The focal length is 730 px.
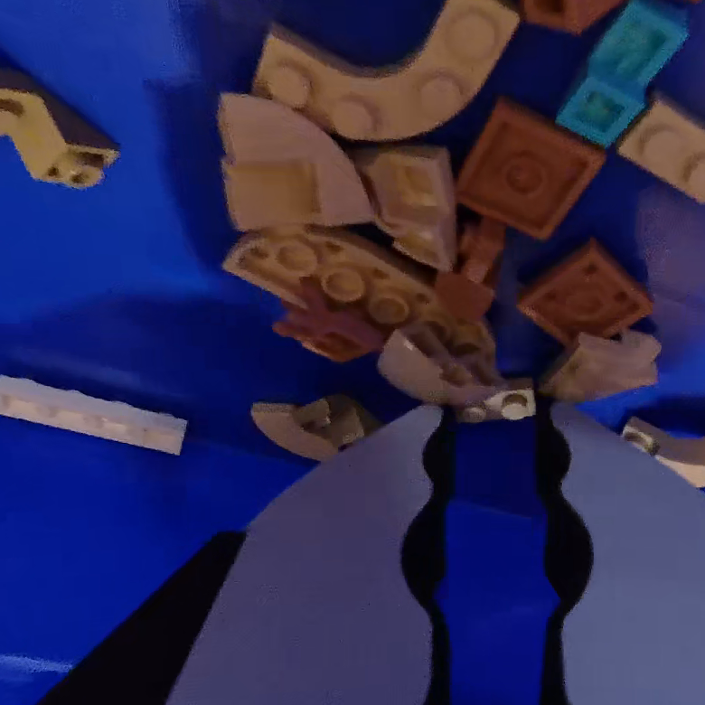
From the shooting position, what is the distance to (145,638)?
0.081 m

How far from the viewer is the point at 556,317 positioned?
0.118 metres

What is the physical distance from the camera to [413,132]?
99mm

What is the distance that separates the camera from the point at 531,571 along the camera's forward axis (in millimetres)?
164

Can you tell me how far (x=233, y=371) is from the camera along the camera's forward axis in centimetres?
14.3

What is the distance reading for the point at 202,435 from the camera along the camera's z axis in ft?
0.518

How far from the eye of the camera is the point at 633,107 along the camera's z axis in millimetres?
89

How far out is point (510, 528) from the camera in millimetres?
169

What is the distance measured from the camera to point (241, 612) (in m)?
0.083

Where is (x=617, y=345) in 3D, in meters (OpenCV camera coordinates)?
(0.045, -0.001, 0.117)
